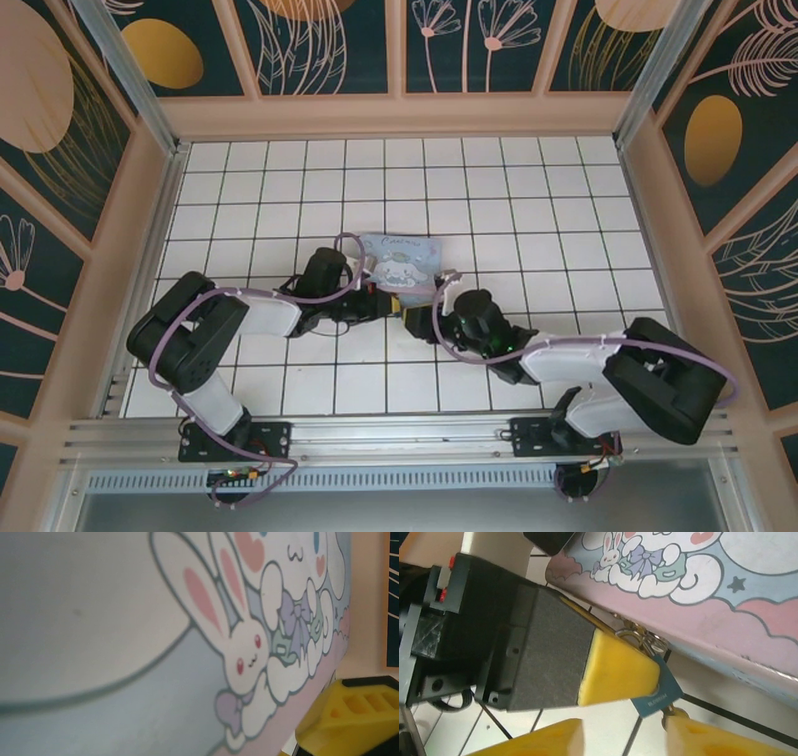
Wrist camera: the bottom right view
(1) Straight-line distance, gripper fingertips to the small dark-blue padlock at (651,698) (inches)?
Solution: 2 in
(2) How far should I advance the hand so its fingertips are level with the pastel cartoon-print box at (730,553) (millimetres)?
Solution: 32 mm
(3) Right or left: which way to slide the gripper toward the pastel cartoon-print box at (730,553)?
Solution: Right
